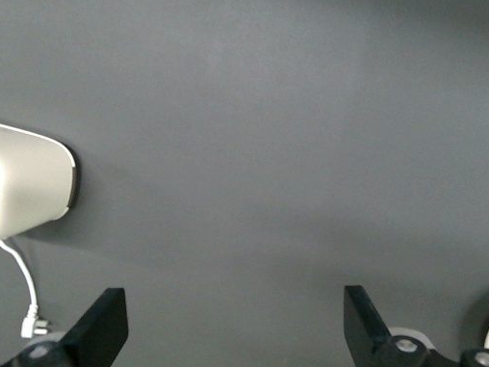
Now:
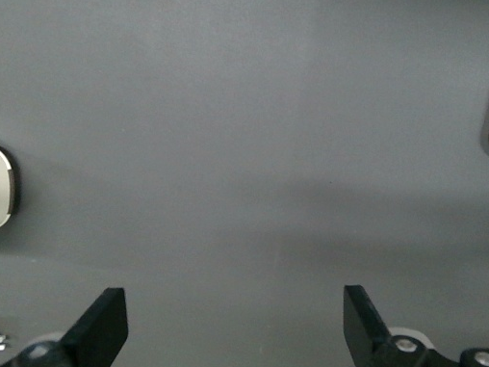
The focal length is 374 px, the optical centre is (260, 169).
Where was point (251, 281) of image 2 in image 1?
[283, 292]
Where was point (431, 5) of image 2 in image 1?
[475, 45]
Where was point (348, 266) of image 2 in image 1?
[378, 286]
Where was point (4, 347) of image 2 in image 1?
[46, 331]
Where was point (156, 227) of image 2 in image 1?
[198, 232]
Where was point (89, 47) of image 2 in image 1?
[156, 63]
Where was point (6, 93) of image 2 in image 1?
[78, 99]
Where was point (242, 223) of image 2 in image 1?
[279, 236]
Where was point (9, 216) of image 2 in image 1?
[67, 209]
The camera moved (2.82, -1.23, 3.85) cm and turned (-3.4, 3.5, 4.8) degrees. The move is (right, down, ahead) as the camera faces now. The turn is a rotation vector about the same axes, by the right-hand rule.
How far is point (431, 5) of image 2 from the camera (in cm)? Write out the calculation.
Same point in image 1: (475, 45)
Lens distortion: small
Corrected for the turn = (475, 45) rotated by (3.4, -3.5, -4.8) degrees = (438, 8)
Disparity in x = 438 - 431 = 7 px, too small to triangulate
Depth by eye: about 48.3 cm
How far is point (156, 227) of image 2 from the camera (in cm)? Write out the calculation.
Same point in image 1: (198, 232)
Lens distortion: small
Corrected for the turn = (198, 232) rotated by (3.4, -3.5, -4.8) degrees = (180, 216)
Disparity in x = 180 - 156 = 24 px
Pixels from centre = 180 - 260 = -80 px
Depth = (focal length * move right - pixels from centre * move ahead) / disparity = (374 * 2.82 - (-80) * 3.85) / 24 = (1054.68 - (-308)) / 24 = 1362.68 / 24 = 56.8 cm
